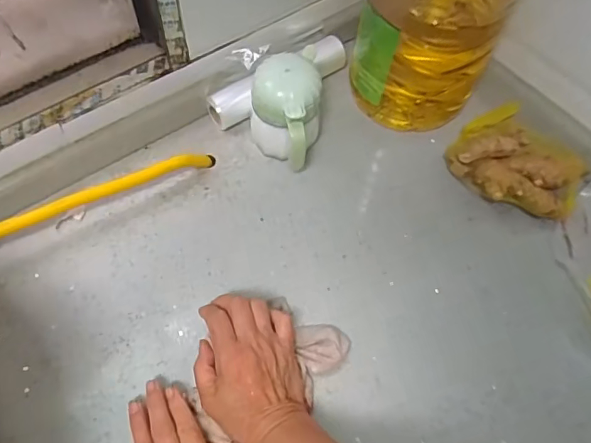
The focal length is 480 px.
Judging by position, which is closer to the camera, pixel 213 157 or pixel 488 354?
pixel 488 354

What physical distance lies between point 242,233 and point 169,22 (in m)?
0.249

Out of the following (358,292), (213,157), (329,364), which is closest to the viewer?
(329,364)

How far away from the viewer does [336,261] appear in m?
0.556

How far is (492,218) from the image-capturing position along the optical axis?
23.67 inches

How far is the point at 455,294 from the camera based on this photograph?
0.547 m

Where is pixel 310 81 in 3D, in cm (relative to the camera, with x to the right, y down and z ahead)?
(1.6, -15.5, 53.9)

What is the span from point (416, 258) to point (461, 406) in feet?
0.527

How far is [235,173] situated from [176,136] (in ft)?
0.329

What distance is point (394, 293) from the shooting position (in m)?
0.546

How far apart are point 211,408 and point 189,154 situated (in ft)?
1.026

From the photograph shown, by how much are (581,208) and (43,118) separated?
62.1 centimetres

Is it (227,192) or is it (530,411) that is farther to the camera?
(227,192)

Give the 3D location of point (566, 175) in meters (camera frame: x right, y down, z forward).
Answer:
(0.314, -0.054, 0.589)

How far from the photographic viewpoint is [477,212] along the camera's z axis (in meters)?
0.609

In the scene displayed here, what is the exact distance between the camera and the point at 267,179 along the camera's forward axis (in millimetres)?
603

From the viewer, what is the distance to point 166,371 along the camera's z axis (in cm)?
48.6

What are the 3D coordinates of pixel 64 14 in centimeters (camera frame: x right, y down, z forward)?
(-28.9, -25.9, 58.6)

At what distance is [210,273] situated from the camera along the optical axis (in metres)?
0.542

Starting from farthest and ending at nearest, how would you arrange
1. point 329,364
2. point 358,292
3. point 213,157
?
point 213,157 > point 358,292 > point 329,364

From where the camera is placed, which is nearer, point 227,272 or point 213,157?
point 227,272

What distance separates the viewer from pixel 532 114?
25.30 inches

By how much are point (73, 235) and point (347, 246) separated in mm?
321
